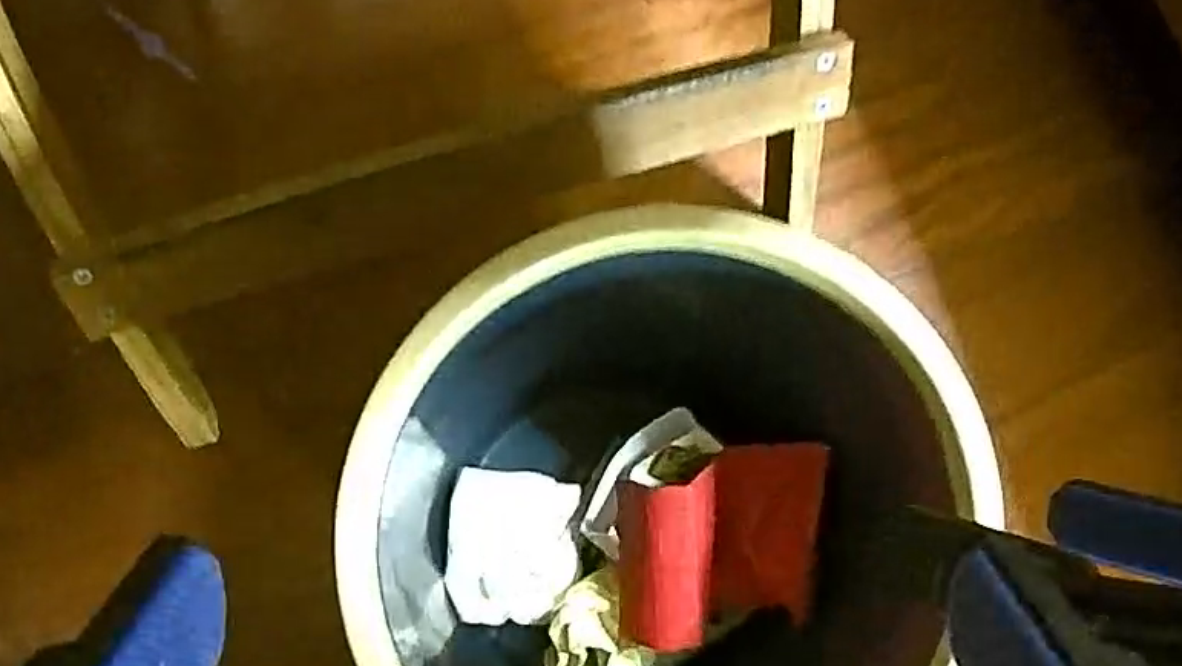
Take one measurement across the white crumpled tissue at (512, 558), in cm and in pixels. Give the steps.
Real size ≈ 8.2 cm
Opposite edges: (512, 470), (512, 622)
Size in pixels = 622 - 470 = 152 px
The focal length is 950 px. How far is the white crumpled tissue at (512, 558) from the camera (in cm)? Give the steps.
Depth = focal length × real size / size in pixels = 950 × 8.2 / 152 = 51.2 cm
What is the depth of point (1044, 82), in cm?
66.2
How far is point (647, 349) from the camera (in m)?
0.475
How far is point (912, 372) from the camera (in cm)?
34.1
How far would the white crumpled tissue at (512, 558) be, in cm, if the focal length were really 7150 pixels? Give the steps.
Depth = focal length × real size / size in pixels = 7150 × 8.2 / 152 = 385.7 cm
